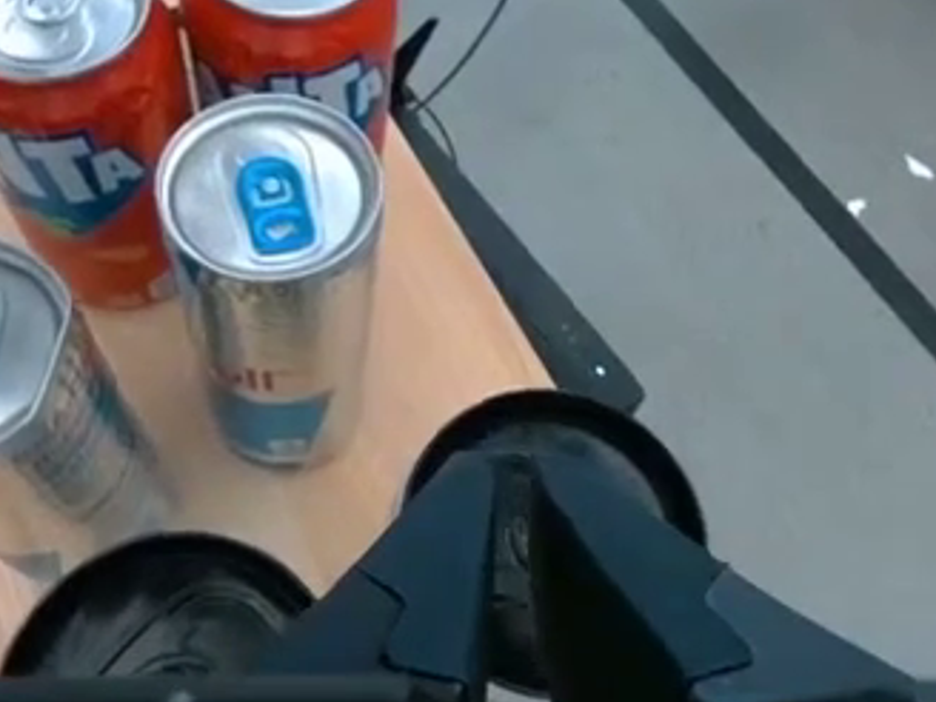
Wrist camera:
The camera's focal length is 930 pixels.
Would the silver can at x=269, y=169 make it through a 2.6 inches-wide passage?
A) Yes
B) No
A) Yes
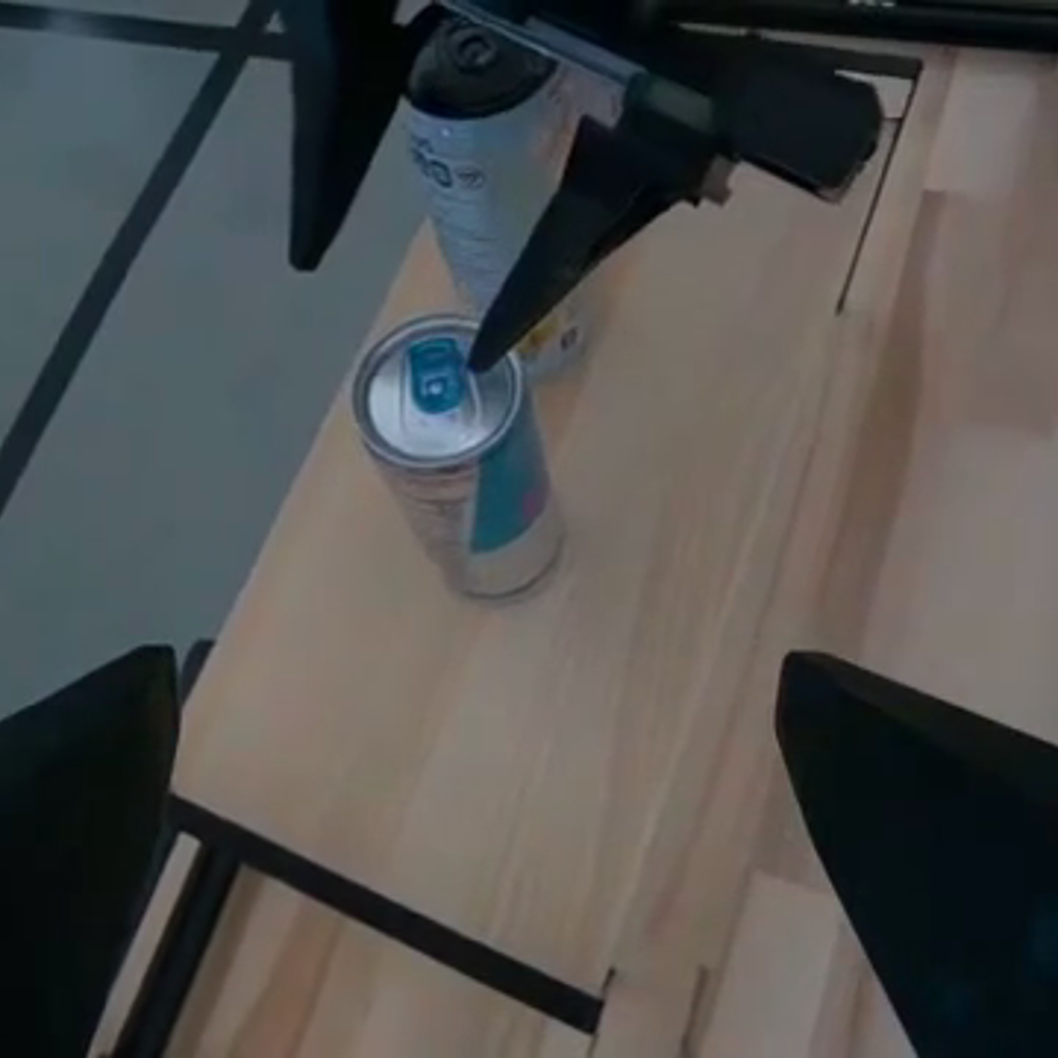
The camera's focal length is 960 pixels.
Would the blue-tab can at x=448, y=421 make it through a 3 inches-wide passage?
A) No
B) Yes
B) Yes
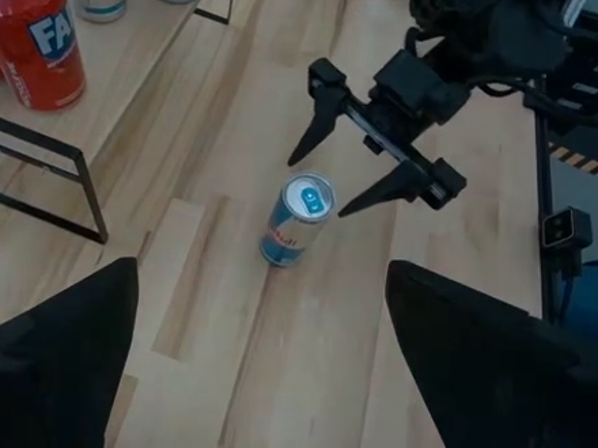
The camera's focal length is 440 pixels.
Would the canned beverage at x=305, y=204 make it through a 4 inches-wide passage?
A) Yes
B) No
A) Yes
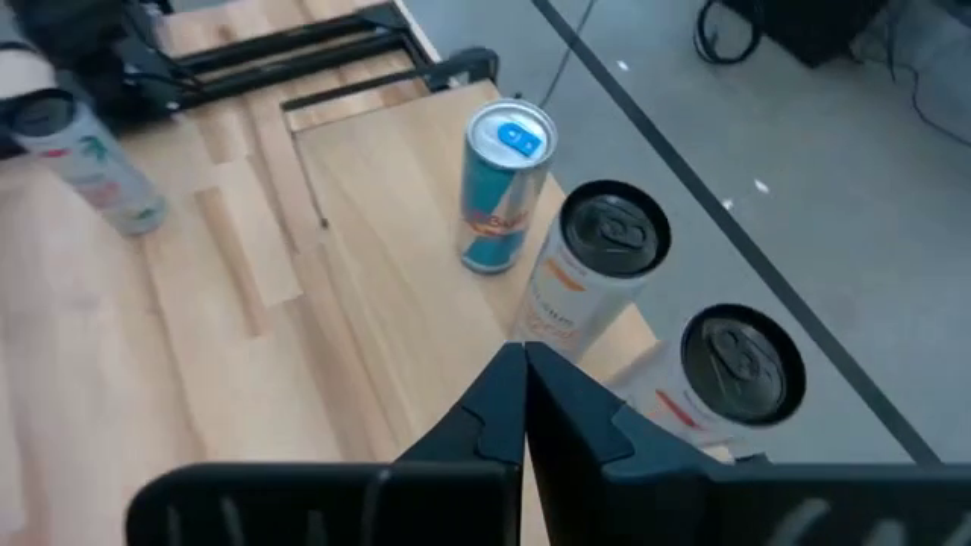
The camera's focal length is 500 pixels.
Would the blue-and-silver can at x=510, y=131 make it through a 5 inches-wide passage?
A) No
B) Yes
B) Yes
